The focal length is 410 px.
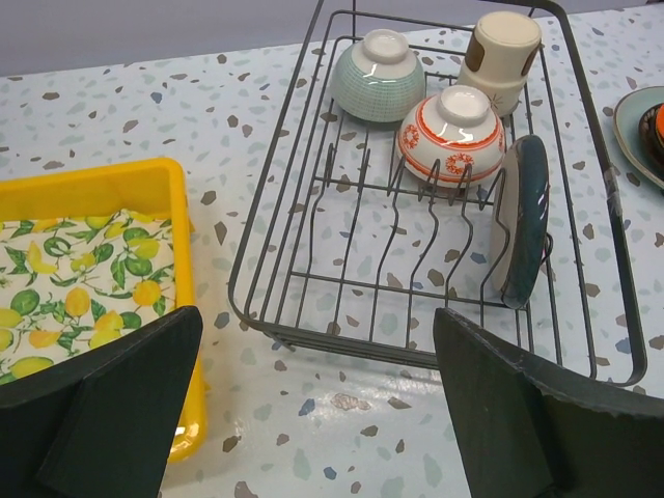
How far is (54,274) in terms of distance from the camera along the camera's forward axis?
337 mm

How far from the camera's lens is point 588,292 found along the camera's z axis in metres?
0.381

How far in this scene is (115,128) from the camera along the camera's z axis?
0.456 metres

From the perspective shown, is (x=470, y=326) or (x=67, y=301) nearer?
(x=470, y=326)

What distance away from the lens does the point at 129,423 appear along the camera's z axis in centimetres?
9.7

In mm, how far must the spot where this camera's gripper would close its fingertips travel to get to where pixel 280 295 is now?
221

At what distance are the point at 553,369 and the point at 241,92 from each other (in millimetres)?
491

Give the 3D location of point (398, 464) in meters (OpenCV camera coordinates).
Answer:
(0.045, 0.158, 0.299)

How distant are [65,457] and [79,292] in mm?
299

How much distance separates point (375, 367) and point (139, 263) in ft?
0.717

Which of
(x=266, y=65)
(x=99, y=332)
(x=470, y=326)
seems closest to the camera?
(x=470, y=326)

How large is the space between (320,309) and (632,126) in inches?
16.79

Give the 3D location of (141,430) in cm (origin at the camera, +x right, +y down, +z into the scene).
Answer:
(-5.1, 4.6, 10.3)

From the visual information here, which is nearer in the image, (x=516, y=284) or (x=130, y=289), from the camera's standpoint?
(x=516, y=284)

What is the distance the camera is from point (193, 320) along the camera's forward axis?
0.141 metres

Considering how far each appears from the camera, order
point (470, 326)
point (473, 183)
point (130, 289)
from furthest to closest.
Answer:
point (473, 183) > point (130, 289) > point (470, 326)

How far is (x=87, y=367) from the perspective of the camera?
8.8 centimetres

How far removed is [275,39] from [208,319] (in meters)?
0.413

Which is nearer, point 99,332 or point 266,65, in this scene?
point 99,332

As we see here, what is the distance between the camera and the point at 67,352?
30.3 centimetres

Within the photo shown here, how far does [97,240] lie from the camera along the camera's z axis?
35.8 centimetres

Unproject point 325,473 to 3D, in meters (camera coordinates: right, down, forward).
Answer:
(-0.010, 0.162, 0.294)

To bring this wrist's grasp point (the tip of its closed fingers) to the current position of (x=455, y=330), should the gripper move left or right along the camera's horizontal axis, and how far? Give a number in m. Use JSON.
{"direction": "right", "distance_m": 0.044}

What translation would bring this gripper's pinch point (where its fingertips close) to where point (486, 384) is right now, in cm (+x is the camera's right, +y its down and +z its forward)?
(4.4, 0.8, -5.0)

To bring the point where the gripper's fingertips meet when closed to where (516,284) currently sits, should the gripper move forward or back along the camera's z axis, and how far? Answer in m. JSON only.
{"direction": "forward", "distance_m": 0.143}

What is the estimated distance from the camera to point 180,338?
0.420ft

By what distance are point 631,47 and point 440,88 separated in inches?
12.56
